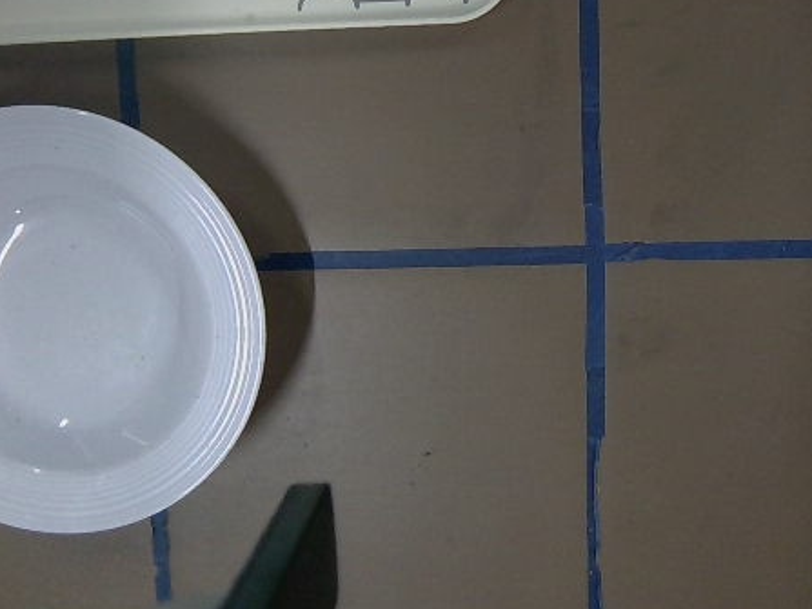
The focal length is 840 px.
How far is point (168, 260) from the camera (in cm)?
44.1
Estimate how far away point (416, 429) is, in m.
0.460
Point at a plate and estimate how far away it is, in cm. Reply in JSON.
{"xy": [102, 315], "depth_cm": 45.0}
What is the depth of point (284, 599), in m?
0.116
